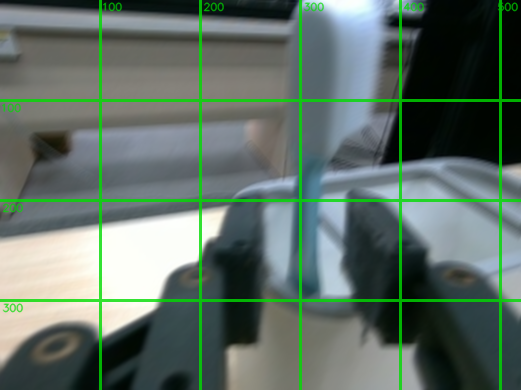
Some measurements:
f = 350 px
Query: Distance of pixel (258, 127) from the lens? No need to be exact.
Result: approx. 6 feet
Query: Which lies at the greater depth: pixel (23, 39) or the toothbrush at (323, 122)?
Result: pixel (23, 39)
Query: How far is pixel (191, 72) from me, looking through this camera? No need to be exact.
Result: approx. 4 feet
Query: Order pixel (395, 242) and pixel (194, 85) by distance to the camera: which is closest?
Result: pixel (395, 242)
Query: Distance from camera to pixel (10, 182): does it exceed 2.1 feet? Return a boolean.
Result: true
